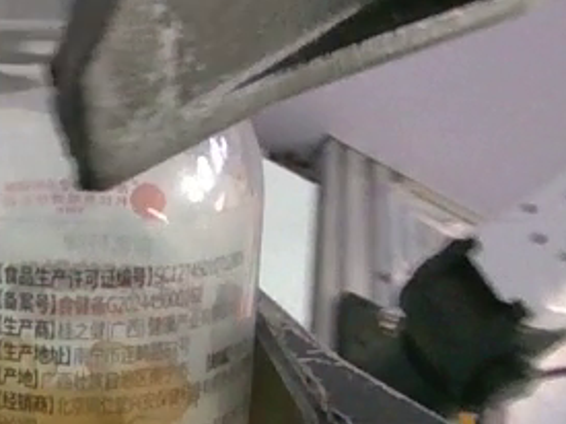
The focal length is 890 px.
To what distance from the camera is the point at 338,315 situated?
68.2cm

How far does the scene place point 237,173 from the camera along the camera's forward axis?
0.110 metres

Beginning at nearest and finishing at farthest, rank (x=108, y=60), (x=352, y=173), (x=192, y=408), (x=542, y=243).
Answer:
(x=108, y=60) < (x=192, y=408) < (x=542, y=243) < (x=352, y=173)

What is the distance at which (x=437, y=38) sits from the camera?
122mm

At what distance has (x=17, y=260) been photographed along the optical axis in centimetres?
9.6

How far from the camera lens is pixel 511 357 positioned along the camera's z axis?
1.763 ft

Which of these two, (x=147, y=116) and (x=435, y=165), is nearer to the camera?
(x=147, y=116)

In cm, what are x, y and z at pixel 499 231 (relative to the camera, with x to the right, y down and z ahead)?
(11.8, 1.1, 54.0)

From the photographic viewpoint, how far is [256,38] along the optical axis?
0.323 ft

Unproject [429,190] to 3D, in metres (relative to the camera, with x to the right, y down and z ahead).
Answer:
(0.134, -0.021, 0.903)

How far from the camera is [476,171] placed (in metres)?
0.888

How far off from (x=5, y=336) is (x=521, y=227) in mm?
464

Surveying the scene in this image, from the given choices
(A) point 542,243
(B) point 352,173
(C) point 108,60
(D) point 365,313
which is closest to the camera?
(C) point 108,60

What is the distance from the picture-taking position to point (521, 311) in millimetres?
528

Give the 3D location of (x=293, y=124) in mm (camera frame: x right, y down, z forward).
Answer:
(6, -83, 864)

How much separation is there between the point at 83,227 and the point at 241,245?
0.022 m

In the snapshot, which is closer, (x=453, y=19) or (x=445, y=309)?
(x=453, y=19)

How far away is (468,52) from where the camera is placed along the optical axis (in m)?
0.815

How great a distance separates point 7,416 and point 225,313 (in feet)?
0.095

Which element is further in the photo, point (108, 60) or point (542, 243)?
point (542, 243)

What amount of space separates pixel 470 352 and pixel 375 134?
1.195ft

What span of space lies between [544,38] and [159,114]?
764 millimetres
